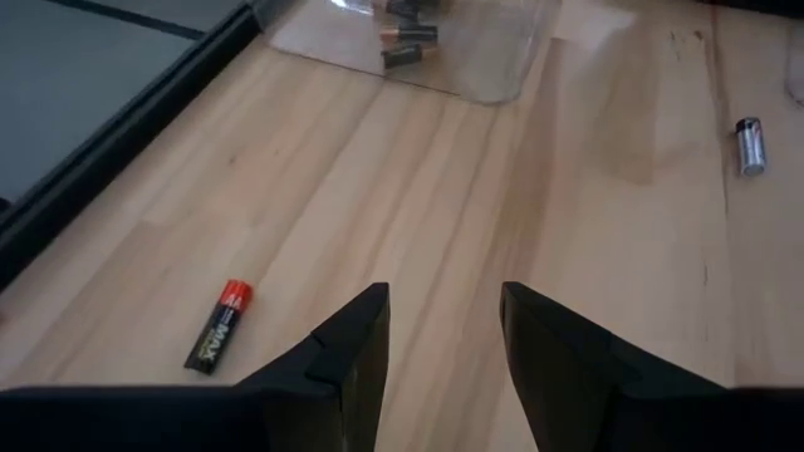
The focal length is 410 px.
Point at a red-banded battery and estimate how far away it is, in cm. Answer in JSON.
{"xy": [221, 328], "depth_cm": 20.3}
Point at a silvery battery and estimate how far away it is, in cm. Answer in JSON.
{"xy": [750, 143], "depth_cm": 28.1}
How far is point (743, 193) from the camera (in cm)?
27.1
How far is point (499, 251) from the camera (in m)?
0.24
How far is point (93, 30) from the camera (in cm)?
174.5
